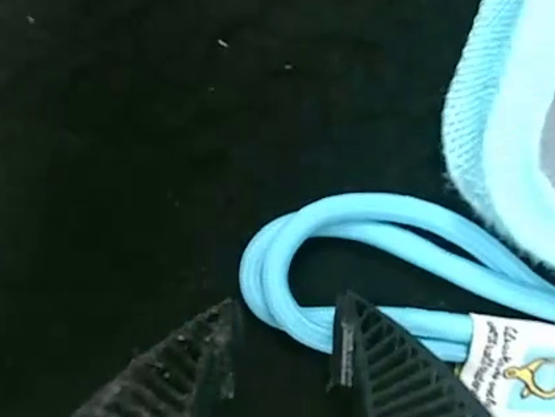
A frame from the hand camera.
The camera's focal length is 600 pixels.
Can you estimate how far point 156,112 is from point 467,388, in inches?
approx. 3.2 in
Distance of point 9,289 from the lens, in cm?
approx. 13.0 cm
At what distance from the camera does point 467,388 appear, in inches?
approx. 3.8 in
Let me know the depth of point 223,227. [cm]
approx. 12.9 cm
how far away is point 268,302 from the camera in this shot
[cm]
approx. 12.5 cm
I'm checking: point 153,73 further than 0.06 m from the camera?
yes
